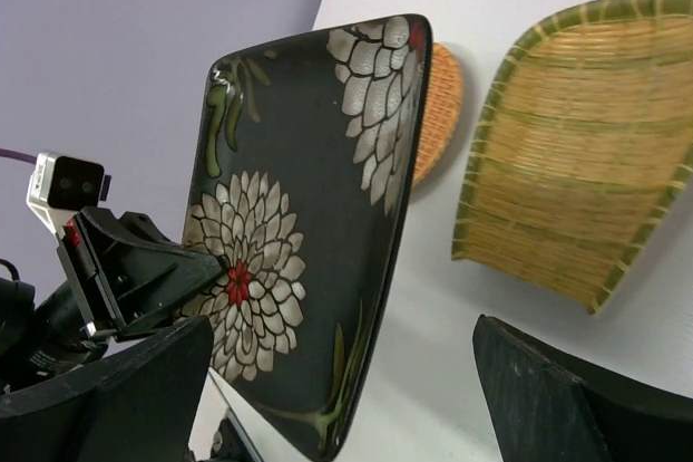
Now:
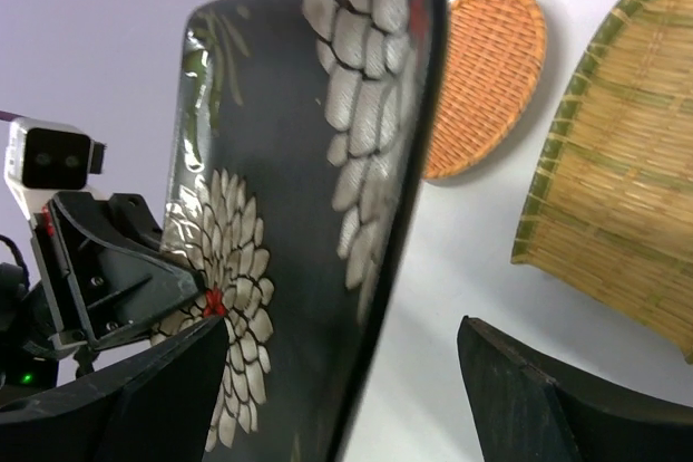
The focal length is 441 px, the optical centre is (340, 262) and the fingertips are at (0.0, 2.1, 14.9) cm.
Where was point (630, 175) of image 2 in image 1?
[534, 179]
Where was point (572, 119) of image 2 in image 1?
[486, 140]
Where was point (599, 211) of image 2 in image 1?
[515, 209]
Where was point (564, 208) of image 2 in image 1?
[488, 209]
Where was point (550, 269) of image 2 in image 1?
[482, 260]
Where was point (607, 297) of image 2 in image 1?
[527, 275]
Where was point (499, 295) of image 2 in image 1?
[449, 286]
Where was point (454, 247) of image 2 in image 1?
[405, 256]
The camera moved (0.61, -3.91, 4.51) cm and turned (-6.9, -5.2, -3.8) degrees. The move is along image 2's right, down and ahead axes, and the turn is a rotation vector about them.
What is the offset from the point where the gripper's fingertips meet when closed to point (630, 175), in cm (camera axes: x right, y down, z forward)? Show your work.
Same point in image 1: (534, 179)
Lens distortion: small
With the camera's turn undone = (534, 179) rotated by (6.9, 5.2, 3.8) degrees = (598, 133)
Shift in y = 133 - 175 = -42 px
Pixels from centre = 133 - 262 = -129 px
Depth = (focal length * move down - pixels from centre * move ahead) / shift = (441 * (-3.91) - (-129) * 4.51) / (-42) = (-1724.31 - (-581.79)) / (-42) = -1142.52 / (-42) = 27.2 cm
Right of the camera ≈ 18.2 cm
Down from the camera ≈ -5.4 cm
Offset = (right, down, depth) - fingertips = (18.2, -5.4, 27.2) - (0.0, 2.1, 14.9) = (18.2, -7.5, 12.3) cm
If I closed now, would that point be between the fingertips? no
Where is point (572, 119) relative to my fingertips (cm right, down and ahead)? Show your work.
Same point in image 1: (486, 140)
Lens distortion: small
With the camera's turn undone = (486, 140) rotated by (6.9, 5.2, 3.8) degrees = (550, 87)
Shift in y = 87 - 119 = -32 px
Pixels from centre = 87 - 262 = -175 px
Depth = (focal length * move down - pixels from centre * move ahead) / shift = (441 * (-3.91) - (-175) * 4.51) / (-32) = (-1724.31 - (-789.25)) / (-32) = -935.06 / (-32) = 29.2 cm
Right of the camera ≈ 15.6 cm
Down from the camera ≈ -9.5 cm
Offset = (right, down, depth) - fingertips = (15.6, -9.5, 29.2) - (0.0, 2.1, 14.9) = (15.6, -11.6, 14.3) cm
If I closed now, would that point be between the fingertips? no
